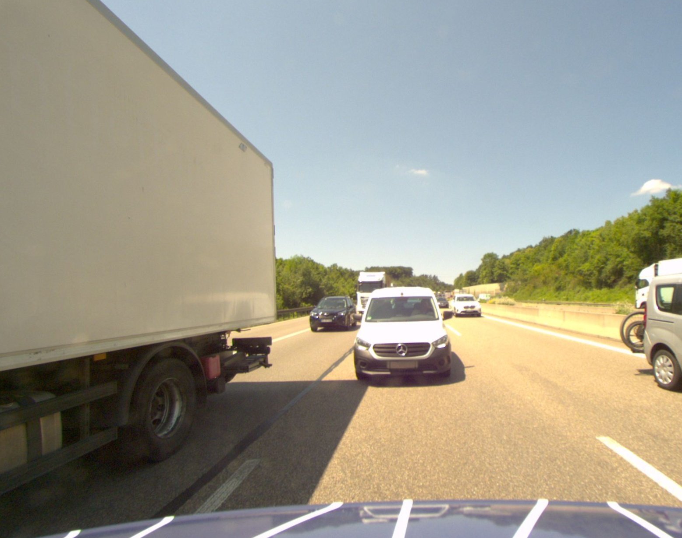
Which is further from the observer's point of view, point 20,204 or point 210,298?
point 210,298

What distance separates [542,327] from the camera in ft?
58.4

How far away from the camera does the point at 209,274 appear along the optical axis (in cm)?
507

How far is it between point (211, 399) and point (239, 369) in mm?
1150

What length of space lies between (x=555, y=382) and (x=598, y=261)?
69909mm

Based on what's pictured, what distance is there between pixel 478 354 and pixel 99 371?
9.20 meters

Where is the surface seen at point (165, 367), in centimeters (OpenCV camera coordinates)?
(-188, 111, 472)

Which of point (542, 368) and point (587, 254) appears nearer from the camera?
point (542, 368)

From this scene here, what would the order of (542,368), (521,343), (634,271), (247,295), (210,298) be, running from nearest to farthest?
(210,298)
(247,295)
(542,368)
(521,343)
(634,271)

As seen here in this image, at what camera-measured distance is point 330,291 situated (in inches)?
3106

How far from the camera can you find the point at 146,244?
13.3 feet

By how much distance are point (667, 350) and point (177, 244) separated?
6.69 m

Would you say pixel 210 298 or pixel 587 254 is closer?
pixel 210 298

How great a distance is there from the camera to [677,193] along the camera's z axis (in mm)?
50293

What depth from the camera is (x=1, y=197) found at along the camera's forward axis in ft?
9.31

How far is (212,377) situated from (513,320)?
21.5 m

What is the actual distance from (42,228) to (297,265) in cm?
6604

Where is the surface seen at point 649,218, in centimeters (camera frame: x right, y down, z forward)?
(4494, -742, 5198)

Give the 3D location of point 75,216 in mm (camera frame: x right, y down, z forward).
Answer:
(-1881, -356, 3334)

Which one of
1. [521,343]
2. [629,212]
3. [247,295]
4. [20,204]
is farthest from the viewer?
[629,212]

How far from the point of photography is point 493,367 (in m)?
8.48

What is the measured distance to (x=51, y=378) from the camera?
9.99 feet

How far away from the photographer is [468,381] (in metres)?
7.35
